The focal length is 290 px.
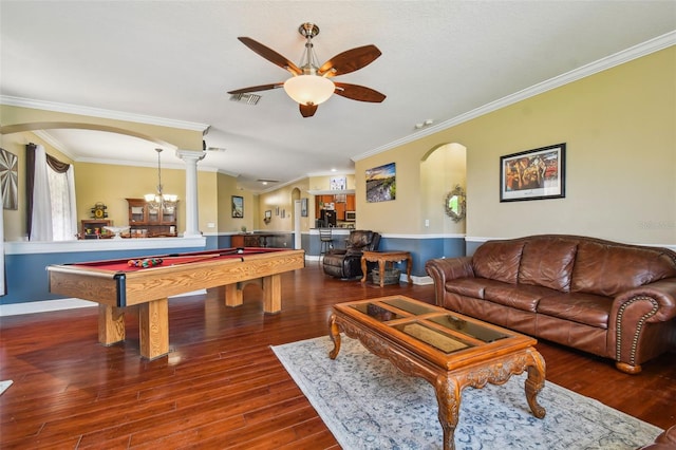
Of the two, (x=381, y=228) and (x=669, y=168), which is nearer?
(x=669, y=168)

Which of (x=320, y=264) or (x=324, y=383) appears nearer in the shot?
(x=324, y=383)

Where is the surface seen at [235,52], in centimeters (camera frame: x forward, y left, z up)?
(275, 99, 166)

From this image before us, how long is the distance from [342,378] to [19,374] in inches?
99.5

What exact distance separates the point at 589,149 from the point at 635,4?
4.45ft

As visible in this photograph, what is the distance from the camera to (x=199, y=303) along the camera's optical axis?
425 centimetres

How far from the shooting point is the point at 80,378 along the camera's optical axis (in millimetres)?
2182

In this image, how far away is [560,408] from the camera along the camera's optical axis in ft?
5.79

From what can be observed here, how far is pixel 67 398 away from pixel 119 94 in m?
3.38

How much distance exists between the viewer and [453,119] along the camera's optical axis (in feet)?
15.1

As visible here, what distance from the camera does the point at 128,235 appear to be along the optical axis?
7129 millimetres

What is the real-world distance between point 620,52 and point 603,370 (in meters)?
2.97

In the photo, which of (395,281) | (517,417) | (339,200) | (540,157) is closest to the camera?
(517,417)

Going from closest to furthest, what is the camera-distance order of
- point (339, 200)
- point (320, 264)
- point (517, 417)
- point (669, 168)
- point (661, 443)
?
point (661, 443), point (517, 417), point (669, 168), point (320, 264), point (339, 200)

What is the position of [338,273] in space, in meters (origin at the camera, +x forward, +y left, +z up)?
(5.96, -0.01, -1.00)

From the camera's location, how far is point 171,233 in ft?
25.2

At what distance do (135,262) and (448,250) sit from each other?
503 centimetres

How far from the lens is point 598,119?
308cm

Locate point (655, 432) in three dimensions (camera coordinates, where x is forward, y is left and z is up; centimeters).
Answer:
(153, -170, -111)

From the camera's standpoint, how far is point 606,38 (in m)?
2.61

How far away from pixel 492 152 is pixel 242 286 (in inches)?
162

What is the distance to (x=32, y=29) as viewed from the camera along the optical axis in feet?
7.90

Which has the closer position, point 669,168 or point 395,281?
point 669,168
